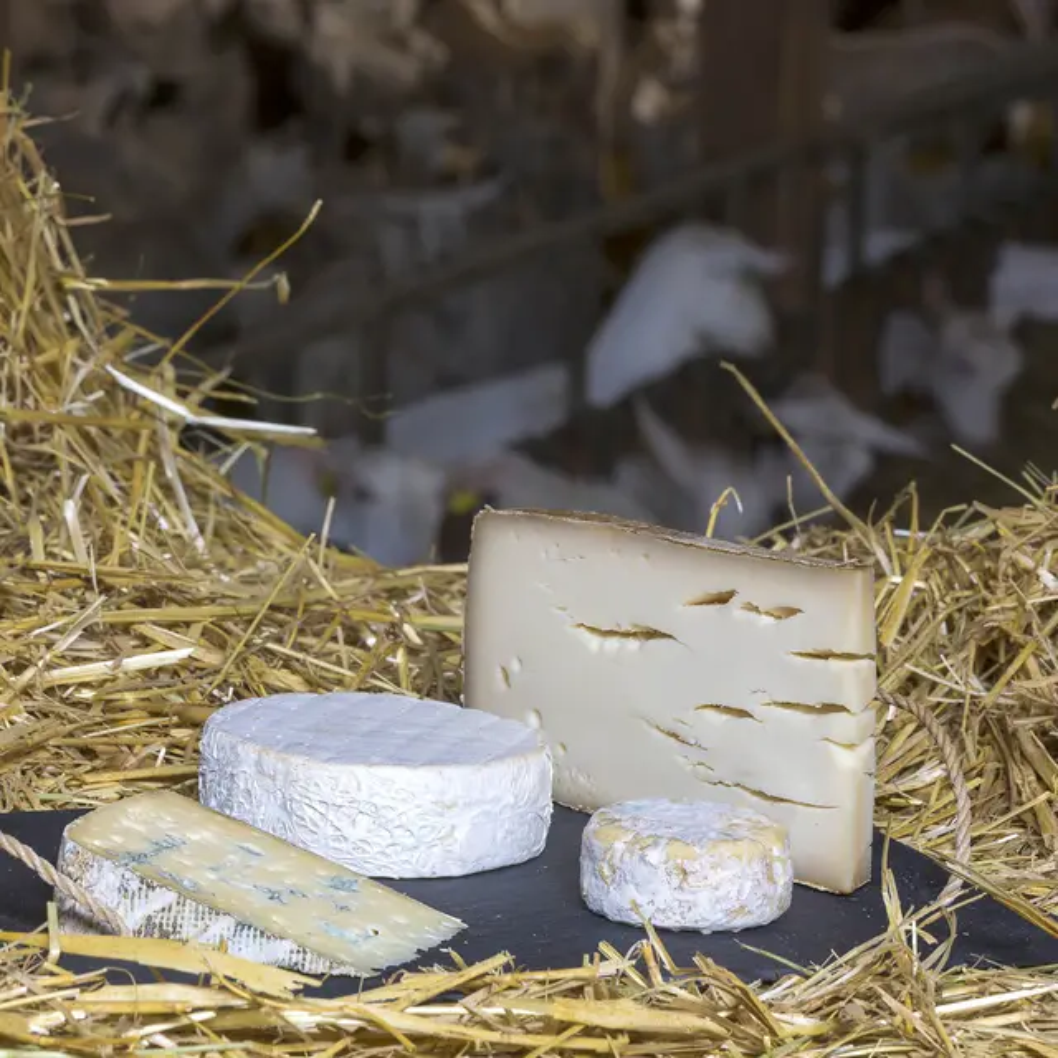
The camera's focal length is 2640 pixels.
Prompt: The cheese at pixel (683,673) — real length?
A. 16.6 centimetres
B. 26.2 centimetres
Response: A.

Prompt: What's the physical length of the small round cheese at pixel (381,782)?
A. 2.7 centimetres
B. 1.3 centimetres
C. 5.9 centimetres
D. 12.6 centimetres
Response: D.

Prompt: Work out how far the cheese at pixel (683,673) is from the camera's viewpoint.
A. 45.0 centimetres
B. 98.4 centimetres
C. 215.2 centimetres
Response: B.

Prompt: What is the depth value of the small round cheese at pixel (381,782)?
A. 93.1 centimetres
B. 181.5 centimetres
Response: A.

